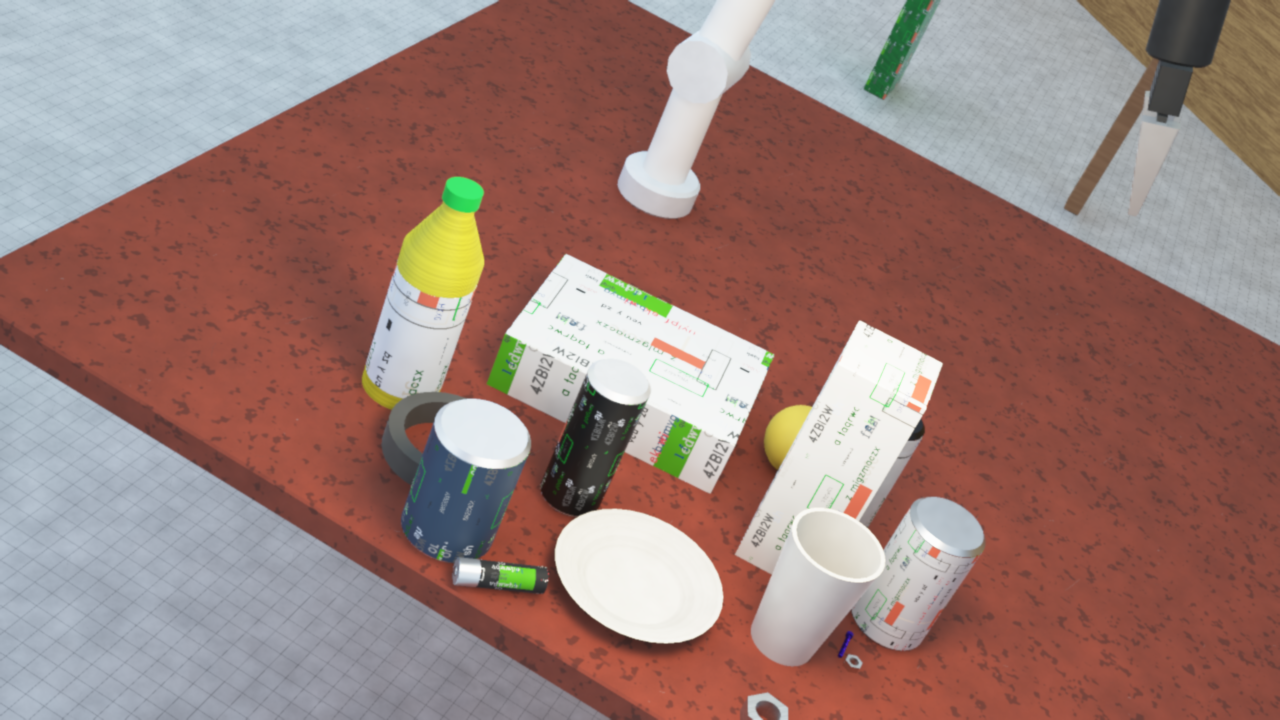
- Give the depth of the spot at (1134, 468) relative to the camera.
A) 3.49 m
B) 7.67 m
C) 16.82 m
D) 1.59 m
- D)
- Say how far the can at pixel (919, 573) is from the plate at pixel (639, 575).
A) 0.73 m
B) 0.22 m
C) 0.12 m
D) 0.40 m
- B)
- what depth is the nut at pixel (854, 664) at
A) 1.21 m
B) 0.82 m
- A)
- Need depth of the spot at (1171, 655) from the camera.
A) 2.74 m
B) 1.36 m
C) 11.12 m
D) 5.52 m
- B)
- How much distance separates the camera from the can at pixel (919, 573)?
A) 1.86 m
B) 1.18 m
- B)
